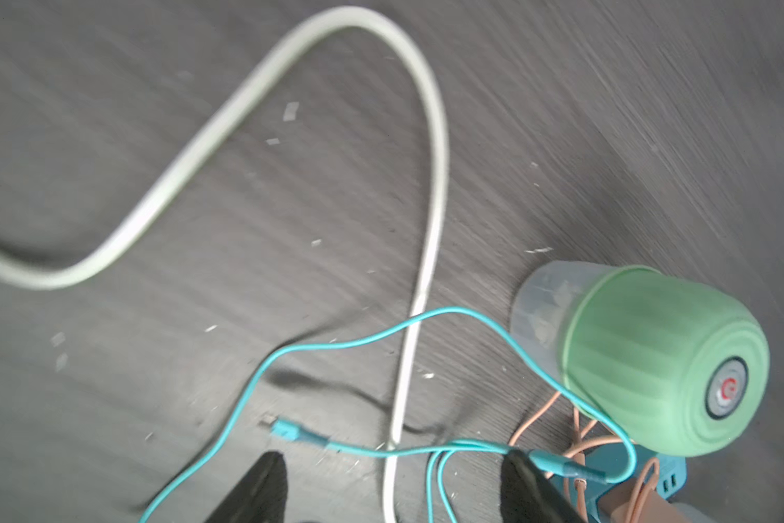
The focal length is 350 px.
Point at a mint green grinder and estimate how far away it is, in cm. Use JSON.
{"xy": [652, 344], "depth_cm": 16.1}
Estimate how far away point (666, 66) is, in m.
0.260
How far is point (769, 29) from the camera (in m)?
0.290
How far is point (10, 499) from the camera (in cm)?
17.3
